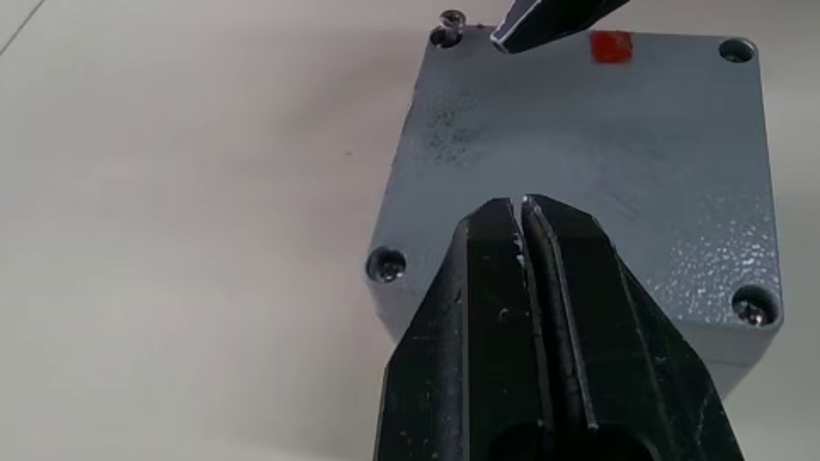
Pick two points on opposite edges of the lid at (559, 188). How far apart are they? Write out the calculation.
Actual span: about 7.8 cm
Opposite edges: (392, 161), (776, 223)
Span in pixels = sqrt((776 - 392)^2 + (223 - 161)^2) = 389 px
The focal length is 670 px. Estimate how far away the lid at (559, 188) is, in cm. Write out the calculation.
Depth = focal length * actual span / span in pixels = 670 * 7.8 / 389 = 13.4 cm
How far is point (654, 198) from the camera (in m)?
0.134
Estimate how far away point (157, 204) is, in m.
0.216
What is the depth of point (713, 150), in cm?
13.9
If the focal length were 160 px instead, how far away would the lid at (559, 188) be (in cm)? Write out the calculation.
Depth = focal length * actual span / span in pixels = 160 * 7.8 / 389 = 3.2 cm
